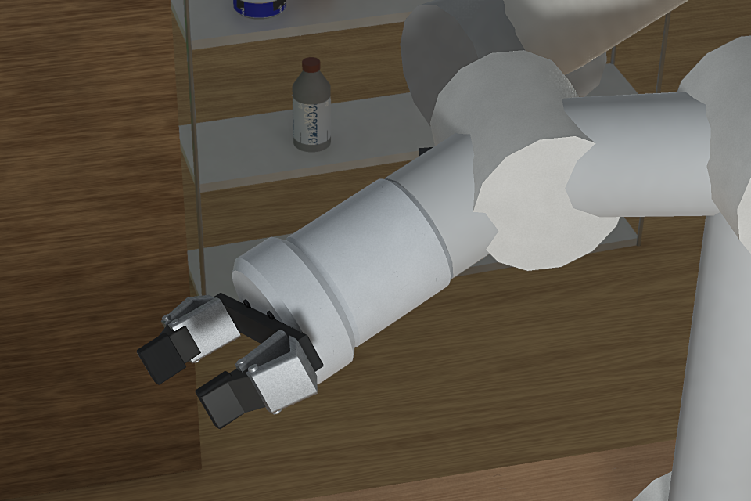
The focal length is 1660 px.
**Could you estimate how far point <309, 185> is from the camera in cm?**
325.4cm

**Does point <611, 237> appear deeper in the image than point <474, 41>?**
yep

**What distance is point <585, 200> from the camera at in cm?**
81.2cm

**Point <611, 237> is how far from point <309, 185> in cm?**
59.9cm

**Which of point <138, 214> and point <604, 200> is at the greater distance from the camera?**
point <138, 214>

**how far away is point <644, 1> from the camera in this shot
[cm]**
91.7cm

